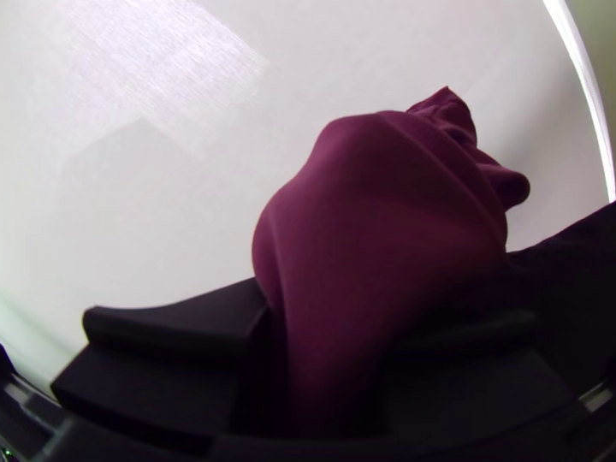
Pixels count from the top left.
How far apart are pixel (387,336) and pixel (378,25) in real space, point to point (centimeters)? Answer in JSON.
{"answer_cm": 32.0}

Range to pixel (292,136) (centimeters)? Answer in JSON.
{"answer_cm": 32.4}

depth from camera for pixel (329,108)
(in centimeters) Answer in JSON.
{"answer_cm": 30.7}

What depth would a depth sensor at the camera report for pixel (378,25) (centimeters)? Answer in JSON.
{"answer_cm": 25.3}

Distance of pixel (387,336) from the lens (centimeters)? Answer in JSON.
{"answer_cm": 5.1}

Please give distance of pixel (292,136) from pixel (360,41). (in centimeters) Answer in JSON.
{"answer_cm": 13.4}

